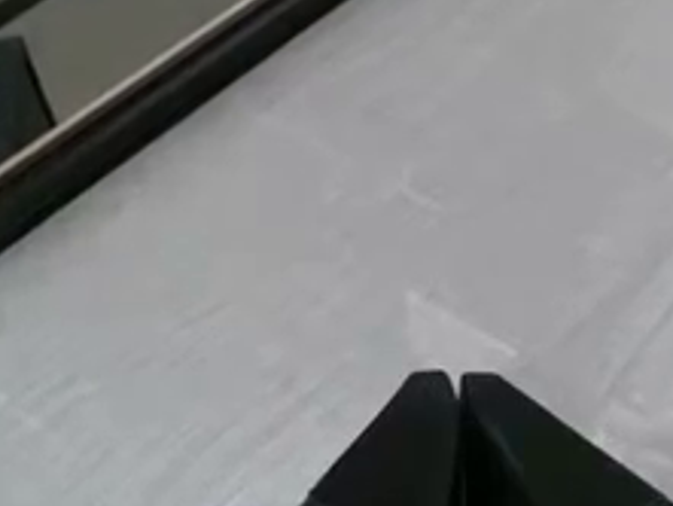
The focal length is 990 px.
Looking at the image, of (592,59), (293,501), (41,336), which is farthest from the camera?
(592,59)

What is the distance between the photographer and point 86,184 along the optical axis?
0.436m

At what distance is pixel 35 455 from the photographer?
1.162 ft

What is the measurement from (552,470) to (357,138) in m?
0.366

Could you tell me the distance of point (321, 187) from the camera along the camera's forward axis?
1.392 feet

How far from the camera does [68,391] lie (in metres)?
0.370

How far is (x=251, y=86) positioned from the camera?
46.9cm

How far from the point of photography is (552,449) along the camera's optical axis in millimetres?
85

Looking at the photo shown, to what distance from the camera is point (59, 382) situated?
1.225ft

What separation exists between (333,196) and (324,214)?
1.1 cm

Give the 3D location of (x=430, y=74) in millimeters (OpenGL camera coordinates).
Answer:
(45, 83, -462)

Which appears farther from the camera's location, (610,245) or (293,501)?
(610,245)

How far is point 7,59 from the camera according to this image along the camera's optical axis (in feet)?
2.851

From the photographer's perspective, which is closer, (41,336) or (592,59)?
(41,336)

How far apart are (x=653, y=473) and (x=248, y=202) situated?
19.6 centimetres

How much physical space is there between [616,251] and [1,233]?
0.251 meters

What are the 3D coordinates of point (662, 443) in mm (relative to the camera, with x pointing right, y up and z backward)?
(111, -65, -333)

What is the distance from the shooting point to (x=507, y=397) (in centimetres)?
9.8

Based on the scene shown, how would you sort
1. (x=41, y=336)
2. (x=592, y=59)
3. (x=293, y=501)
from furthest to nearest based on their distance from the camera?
(x=592, y=59), (x=41, y=336), (x=293, y=501)

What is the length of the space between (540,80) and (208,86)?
154mm

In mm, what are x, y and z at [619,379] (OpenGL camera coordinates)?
(102, -45, -351)

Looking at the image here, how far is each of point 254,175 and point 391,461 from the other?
1.167 feet
